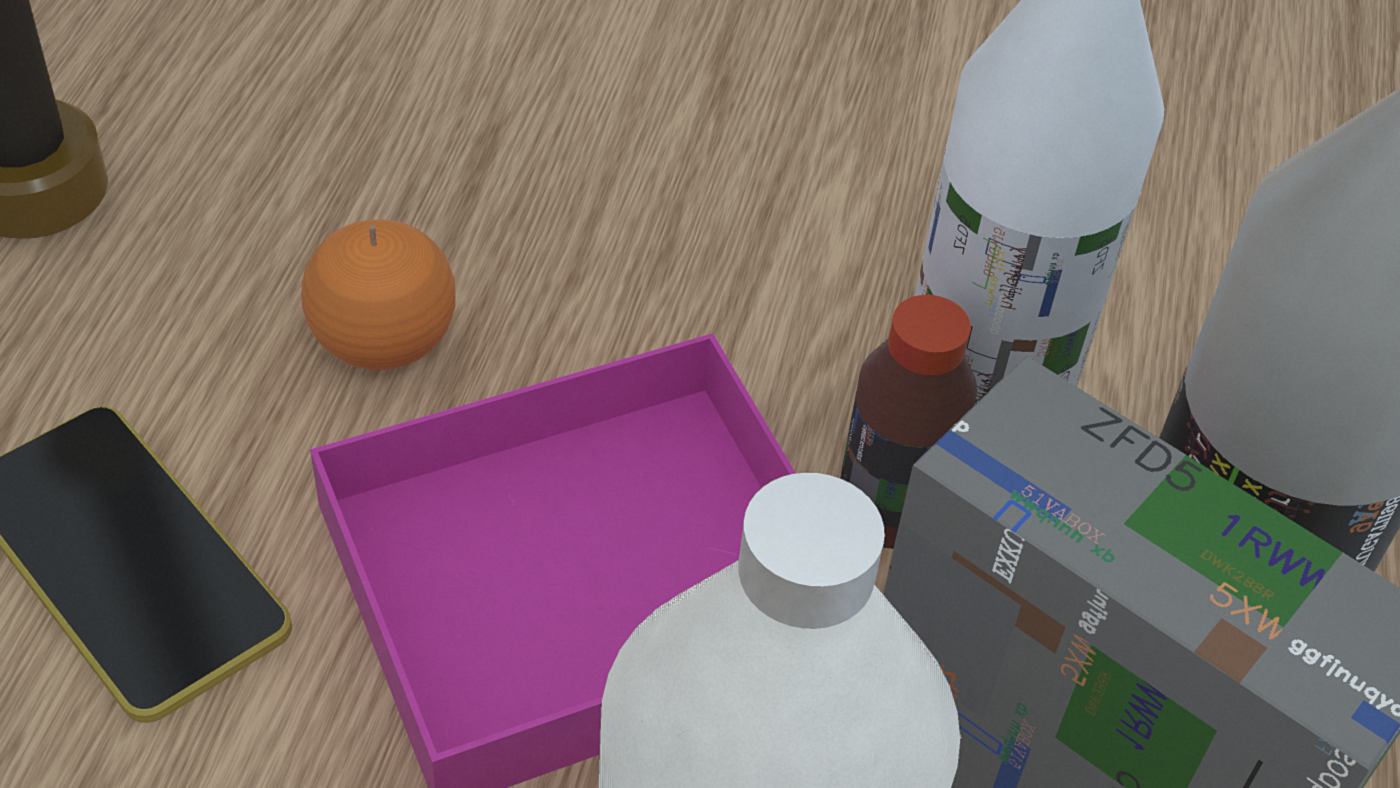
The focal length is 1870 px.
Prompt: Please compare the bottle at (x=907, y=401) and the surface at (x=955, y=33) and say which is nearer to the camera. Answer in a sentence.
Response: Looking at the bottle at (x=907, y=401) and the surface at (x=955, y=33), what sits nearer the lens is the bottle at (x=907, y=401).

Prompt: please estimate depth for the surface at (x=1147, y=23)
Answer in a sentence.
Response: The estimated depth of the surface at (x=1147, y=23) from the camera is 102.6 centimetres.

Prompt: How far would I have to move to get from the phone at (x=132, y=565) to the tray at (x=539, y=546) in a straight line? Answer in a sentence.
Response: The Euclidean distance from the phone at (x=132, y=565) to the tray at (x=539, y=546) measures 16.2 centimetres.

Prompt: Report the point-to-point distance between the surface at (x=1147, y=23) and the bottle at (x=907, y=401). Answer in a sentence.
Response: The real-world distance between the surface at (x=1147, y=23) and the bottle at (x=907, y=401) is approximately 40.6 centimetres.

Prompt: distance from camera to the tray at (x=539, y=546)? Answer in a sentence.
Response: The tray at (x=539, y=546) lies at roughly 76.9 centimetres from the camera.

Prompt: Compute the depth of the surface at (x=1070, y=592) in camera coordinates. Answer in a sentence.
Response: The distance between the lens and the surface at (x=1070, y=592) is 53.0 centimetres.

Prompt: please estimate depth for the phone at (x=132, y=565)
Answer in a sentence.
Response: The camera is separated from the phone at (x=132, y=565) by 74.5 centimetres.

